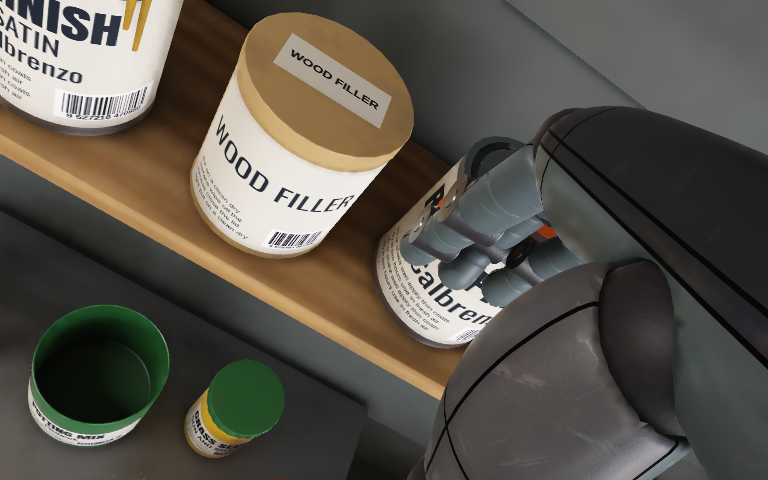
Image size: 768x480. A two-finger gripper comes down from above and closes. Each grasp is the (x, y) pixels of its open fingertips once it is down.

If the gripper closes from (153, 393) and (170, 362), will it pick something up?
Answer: No

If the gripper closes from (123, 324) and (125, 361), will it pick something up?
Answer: No

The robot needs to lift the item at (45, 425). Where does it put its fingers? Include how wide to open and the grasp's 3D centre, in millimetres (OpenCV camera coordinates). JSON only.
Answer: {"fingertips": [[10, 361], [56, 368]], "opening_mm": 48, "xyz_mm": [-412, 148, 680]}

